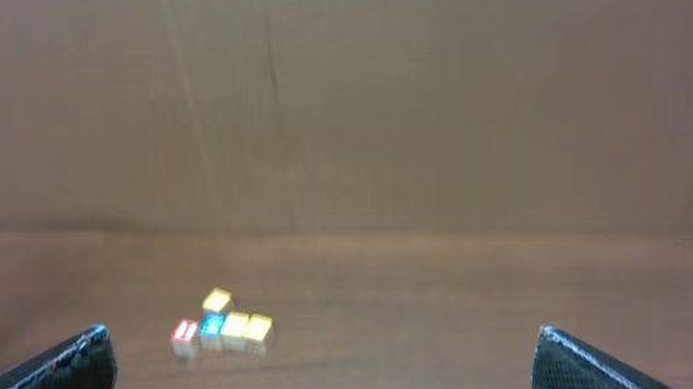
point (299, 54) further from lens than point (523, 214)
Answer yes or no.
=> no
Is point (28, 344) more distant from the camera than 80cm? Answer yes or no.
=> no
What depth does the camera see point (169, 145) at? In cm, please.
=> about 70.3cm
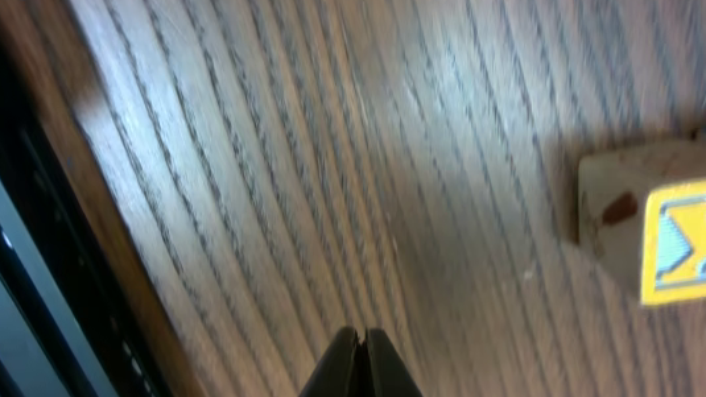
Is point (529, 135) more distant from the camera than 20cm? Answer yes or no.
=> no
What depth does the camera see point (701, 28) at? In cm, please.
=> about 10.7cm
